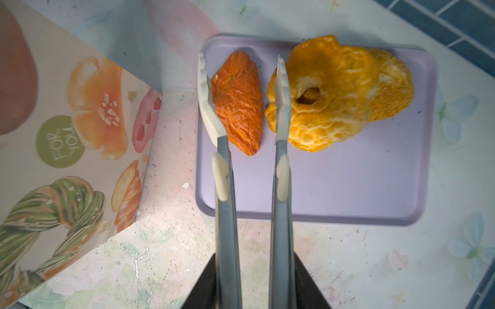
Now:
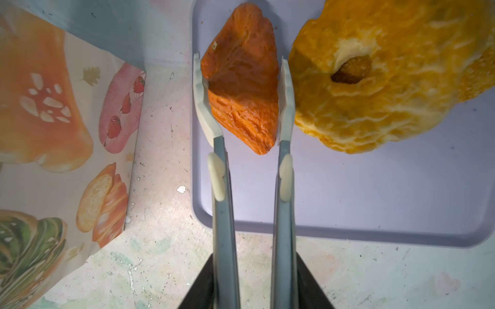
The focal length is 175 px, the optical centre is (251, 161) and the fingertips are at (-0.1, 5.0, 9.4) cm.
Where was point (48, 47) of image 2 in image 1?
[114, 78]
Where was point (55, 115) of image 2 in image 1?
[112, 120]
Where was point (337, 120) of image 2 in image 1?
[301, 128]
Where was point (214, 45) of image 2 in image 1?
[216, 77]
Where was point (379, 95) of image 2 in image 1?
[325, 111]
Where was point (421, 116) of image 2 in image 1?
[350, 124]
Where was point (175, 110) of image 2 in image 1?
[184, 123]
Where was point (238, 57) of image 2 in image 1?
[233, 85]
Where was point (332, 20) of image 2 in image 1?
[294, 65]
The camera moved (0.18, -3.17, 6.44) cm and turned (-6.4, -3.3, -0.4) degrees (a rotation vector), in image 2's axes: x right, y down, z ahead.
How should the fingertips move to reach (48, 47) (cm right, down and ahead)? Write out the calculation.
In image 1: (114, 78)
Lens distortion: small
With the camera's turn undone = (114, 78) rotated by (6.4, 3.3, 0.4) degrees = (123, 56)
Shift in x = 123 - 48 = 75 px
Pixels from centre = 123 - 251 = -128 px
Depth = (focal length · move right - pixels from centre · move ahead) / shift = (175 · 0.18 - (-128) · 6.44) / 75 = (31.5 - (-824.32)) / 75 = 855.82 / 75 = 11.4 cm
Right of the camera ≈ -13.2 cm
Down from the camera ≈ -7.0 cm
Offset = (right, down, depth) - fingertips = (-13.2, -7.0, 11.4) - (-0.1, 5.0, 9.4) = (-13.1, -12.0, 2.0) cm
Is that point where the fingertips would close? no
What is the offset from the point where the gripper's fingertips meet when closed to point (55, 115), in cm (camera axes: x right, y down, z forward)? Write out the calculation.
In image 1: (112, 120)
Lens distortion: small
With the camera's turn undone = (112, 120) rotated by (6.4, 3.3, 0.4) degrees = (124, 100)
Shift in x = 124 - 55 = 69 px
Pixels from centre = 124 - 251 = -127 px
Depth = (focal length · move right - pixels from centre · move ahead) / shift = (175 · 0.18 - (-127) · 6.44) / 69 = (31.5 - (-817.88)) / 69 = 849.38 / 69 = 12.3 cm
Right of the camera ≈ -13.9 cm
Down from the camera ≈ -3.1 cm
Offset = (right, down, depth) - fingertips = (-13.9, -3.1, 12.3) - (-0.1, 5.0, 9.4) = (-13.8, -8.1, 2.9) cm
Is that point where the fingertips would close? no
